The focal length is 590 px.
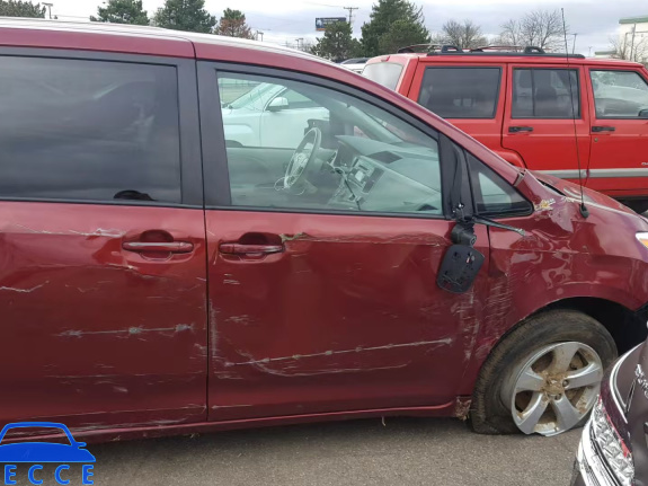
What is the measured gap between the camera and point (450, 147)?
2.56 m

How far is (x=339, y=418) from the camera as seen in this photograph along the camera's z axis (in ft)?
8.74

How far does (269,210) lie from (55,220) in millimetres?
776

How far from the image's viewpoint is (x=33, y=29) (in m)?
2.19

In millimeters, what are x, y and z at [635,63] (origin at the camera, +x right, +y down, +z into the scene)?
(3112, -1792, 5974)

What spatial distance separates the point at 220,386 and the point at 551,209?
65.3 inches

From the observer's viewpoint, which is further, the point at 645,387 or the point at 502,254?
the point at 502,254

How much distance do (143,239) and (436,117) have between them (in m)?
1.34

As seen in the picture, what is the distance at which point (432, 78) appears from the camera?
5738mm

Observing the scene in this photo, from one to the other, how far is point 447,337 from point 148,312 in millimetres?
1275

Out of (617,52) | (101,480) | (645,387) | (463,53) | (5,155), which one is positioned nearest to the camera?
(645,387)

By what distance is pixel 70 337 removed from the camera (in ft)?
7.12

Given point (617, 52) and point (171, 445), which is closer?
point (171, 445)

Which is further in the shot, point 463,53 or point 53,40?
point 463,53

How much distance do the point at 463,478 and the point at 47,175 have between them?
212cm

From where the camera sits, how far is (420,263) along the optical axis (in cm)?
245

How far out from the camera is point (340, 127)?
274 centimetres

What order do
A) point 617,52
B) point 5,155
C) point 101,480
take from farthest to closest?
point 617,52 > point 101,480 > point 5,155

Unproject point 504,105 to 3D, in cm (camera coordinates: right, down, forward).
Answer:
(175, -134, 578)

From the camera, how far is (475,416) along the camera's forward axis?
2859 millimetres

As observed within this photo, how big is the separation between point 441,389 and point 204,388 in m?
1.08

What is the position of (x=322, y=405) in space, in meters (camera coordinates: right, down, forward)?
(-0.01, 0.71, 2.59)

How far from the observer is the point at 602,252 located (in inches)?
106
